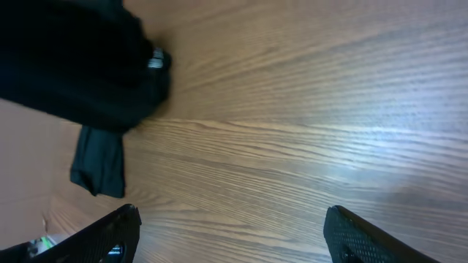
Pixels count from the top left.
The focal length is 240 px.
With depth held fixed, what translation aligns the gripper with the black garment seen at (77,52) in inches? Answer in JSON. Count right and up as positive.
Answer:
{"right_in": -10.1, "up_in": 1.1}
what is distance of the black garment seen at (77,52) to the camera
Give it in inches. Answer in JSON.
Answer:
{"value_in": 15.1}
